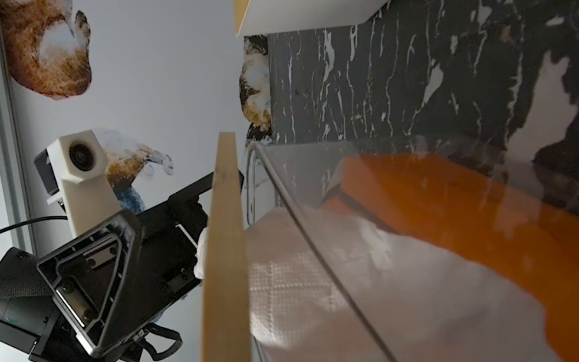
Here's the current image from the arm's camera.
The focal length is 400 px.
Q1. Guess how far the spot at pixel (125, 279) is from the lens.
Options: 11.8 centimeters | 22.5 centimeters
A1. 22.5 centimeters

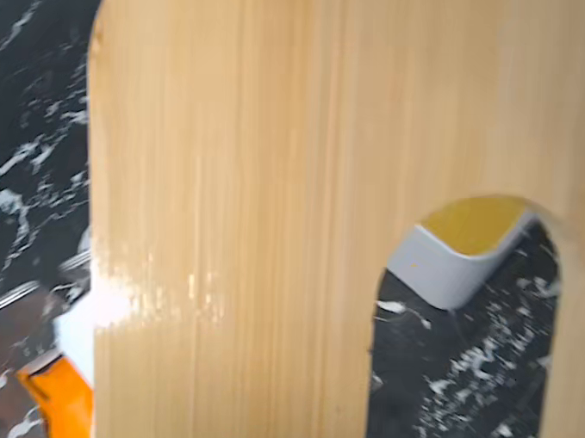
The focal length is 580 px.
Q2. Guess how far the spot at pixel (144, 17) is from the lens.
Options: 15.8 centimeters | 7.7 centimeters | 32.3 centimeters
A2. 7.7 centimeters

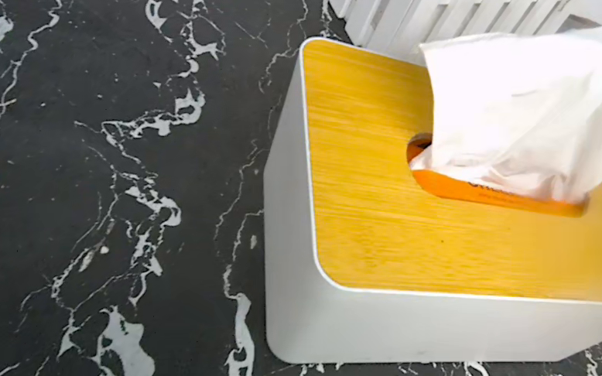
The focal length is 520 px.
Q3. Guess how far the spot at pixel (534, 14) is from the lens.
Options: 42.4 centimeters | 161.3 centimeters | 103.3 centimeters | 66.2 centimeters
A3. 42.4 centimeters

